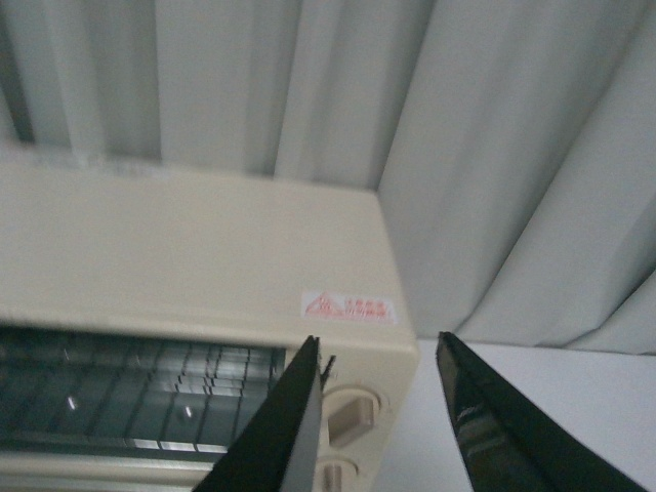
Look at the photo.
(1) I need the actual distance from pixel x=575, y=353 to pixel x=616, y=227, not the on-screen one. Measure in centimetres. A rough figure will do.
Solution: 24 centimetres
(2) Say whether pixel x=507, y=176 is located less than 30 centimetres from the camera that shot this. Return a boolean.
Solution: false
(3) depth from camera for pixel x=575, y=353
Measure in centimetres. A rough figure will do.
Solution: 55 centimetres
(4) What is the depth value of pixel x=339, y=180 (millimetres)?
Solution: 373 millimetres
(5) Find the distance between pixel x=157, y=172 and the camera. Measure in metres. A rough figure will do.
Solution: 0.31 metres
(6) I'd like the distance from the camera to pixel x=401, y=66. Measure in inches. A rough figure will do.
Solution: 13 inches
